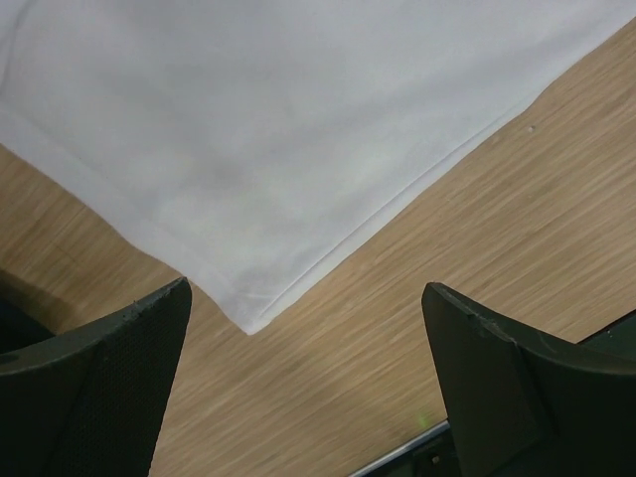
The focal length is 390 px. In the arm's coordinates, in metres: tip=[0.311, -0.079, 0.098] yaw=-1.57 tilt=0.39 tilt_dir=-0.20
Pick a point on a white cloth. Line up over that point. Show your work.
White cloth: at (248, 138)
Where the gripper would land: (298, 198)
Offset right in the picture ≈ -0.027 m
Offset up in the picture ≈ 0.035 m
Picture right, in the arm's axes = (cos(yaw), sin(yaw)) = (cos(-1.57), sin(-1.57)) = (0.001, -1.000)
Picture up, in the arm's axes = (-sin(yaw), cos(yaw)) = (1.000, 0.001)
Move = offset right × picture right + offset up × picture up = -0.027 × (0.001, -1.000) + 0.035 × (1.000, 0.001) = (0.035, 0.027) m
New position = tip + move = (0.311, -0.079) + (0.035, 0.027) = (0.346, -0.052) m
Length of the move = √(0.035² + 0.027²) = 0.044 m
Already lined up (within 0.02 m)? 0.044 ≥ 0.02, so no
